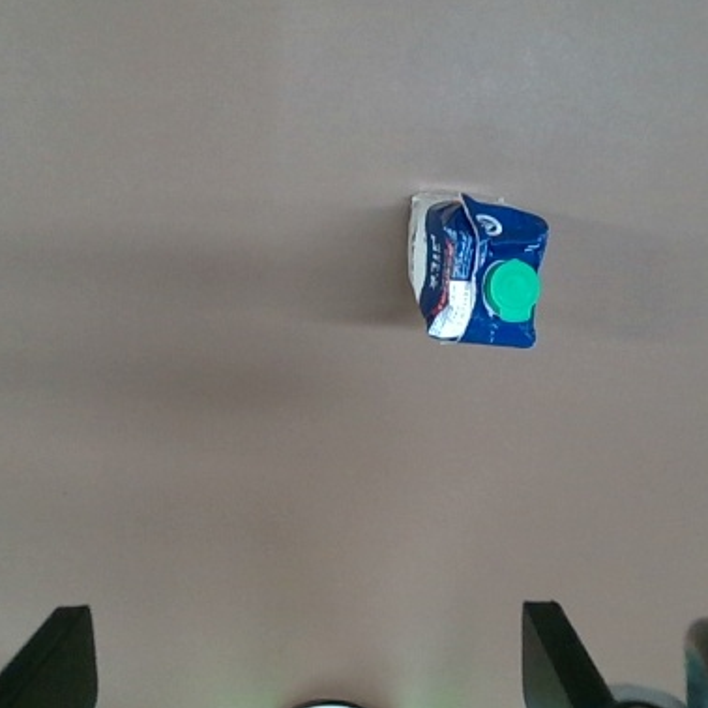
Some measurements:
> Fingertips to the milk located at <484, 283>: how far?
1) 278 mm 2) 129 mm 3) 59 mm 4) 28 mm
1
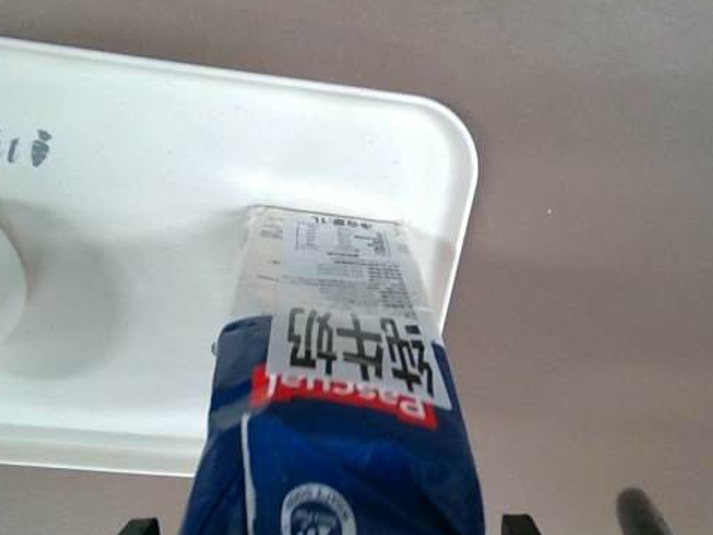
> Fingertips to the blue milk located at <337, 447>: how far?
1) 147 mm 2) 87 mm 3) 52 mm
3
